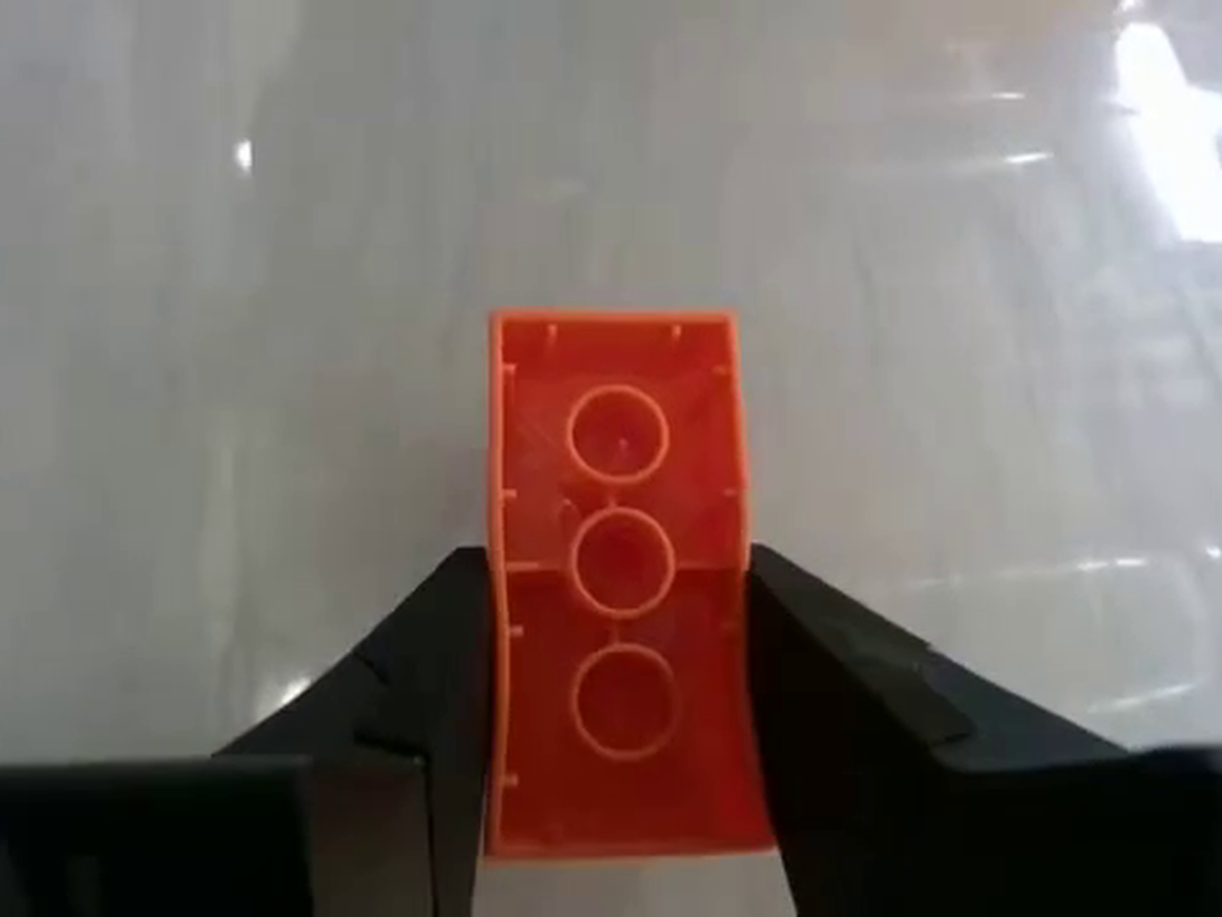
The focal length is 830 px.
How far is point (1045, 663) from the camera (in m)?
0.128
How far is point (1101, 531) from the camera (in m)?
0.136
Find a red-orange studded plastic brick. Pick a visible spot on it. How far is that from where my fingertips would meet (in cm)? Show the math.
Where the fingertips would meet: at (632, 592), depth ~ 10.9 cm
Red-orange studded plastic brick: at (622, 775), depth ~ 9.2 cm
Ahead = object depth - fingertip depth = 9.2 - 10.9 = -1.7 cm
Right of the fingertips ~ -0.3 cm
Down from the fingertips ~ 1.8 cm
Distance = sqrt(ahead**2 + right**2 + down**2) = sqrt((-1.7)**2 + (-0.3)**2 + 1.8**2) = 2.5 cm
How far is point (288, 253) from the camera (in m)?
0.136
